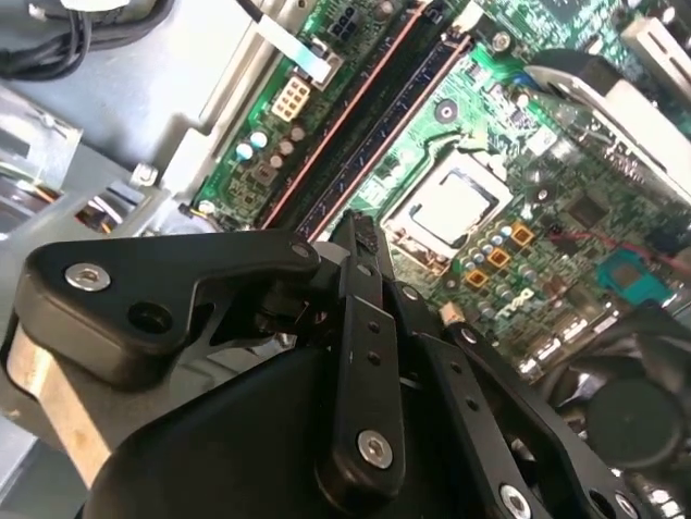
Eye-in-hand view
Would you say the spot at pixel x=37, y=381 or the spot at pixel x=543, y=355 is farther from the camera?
The spot at pixel x=543, y=355
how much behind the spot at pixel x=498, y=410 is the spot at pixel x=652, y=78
0.11 m
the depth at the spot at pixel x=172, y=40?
0.21 m
